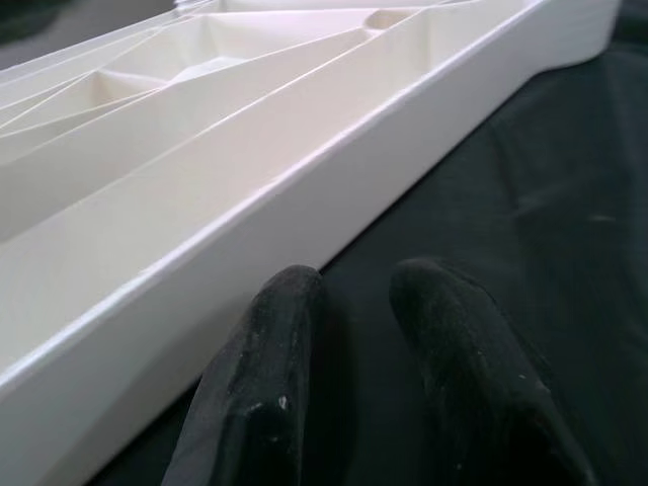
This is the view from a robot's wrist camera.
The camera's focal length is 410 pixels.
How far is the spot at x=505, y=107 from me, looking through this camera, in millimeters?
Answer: I'd say 180 mm.
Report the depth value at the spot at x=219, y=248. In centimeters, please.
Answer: It's roughly 8.4 cm from the lens.
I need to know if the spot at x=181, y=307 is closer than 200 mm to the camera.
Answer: yep
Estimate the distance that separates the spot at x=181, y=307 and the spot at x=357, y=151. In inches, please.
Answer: About 2.3 in.
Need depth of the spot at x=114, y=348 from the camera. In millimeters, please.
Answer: It's about 75 mm away.
